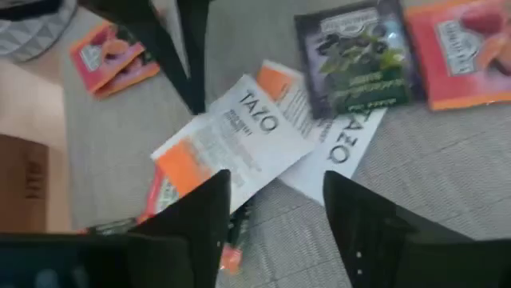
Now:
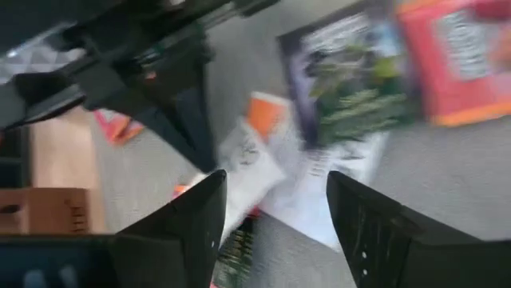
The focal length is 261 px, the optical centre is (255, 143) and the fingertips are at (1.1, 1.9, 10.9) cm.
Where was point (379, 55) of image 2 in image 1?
[385, 45]
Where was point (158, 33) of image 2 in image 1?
out of view
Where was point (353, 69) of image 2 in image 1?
[361, 54]
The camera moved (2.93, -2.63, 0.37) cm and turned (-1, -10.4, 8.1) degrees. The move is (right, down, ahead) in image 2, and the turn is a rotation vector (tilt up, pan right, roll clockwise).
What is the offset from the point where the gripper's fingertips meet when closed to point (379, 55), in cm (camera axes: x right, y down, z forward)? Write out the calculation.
Match in image 1: (385, 45)
Lens distortion: small
Corrected for the turn = (385, 45) rotated by (1, 10.4, -8.1) degrees = (434, 5)
Disparity in x = 434 - 379 = 55 px
Pixels from centre = 434 - 255 = 179 px
Depth = (focal length * move right - pixels from centre * move ahead) / disparity = (261 * 2.93 - 179 * 0.37) / 55 = (764.73 - 66.23) / 55 = 698.5 / 55 = 12.7 cm
Right of the camera = (x - centre x) * depth / focal length = (379 - 255) * 12.7 / 261 = 6.0 cm
Down from the camera = (y - centre y) * depth / focal length = (55 - 143) * 12.7 / 261 = -4.3 cm
Offset = (right, down, depth) - fingertips = (6.0, -4.3, 12.7) - (1.1, 1.9, 10.9) = (4.9, -6.2, 1.8) cm
Between the fingers? no
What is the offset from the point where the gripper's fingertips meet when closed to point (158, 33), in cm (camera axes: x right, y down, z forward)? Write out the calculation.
Match in image 1: out of view, so can't triangulate
Estimated depth ~ 13.2 cm
Right of the camera = (x - centre x) * depth / focal length = (158 - 255) * 13.2 / 261 = -4.9 cm
Down from the camera = (y - centre y) * depth / focal length = (33 - 143) * 13.2 / 261 = -5.6 cm
Offset = (right, down, depth) - fingertips = (-4.9, -5.6, 13.2) - (1.1, 1.9, 10.9) = (-6.0, -7.5, 2.3) cm
Between the fingers? no
